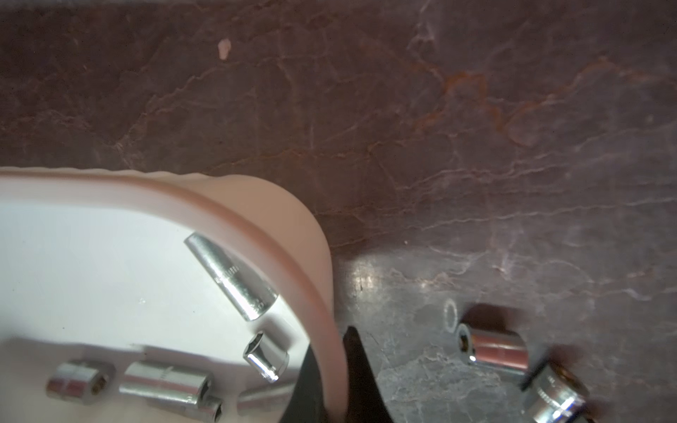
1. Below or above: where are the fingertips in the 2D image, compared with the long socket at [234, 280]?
below
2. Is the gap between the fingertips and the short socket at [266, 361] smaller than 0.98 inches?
no
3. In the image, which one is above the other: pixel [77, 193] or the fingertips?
pixel [77, 193]
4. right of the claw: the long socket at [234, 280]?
no
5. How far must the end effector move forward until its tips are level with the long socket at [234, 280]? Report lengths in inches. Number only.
0.8
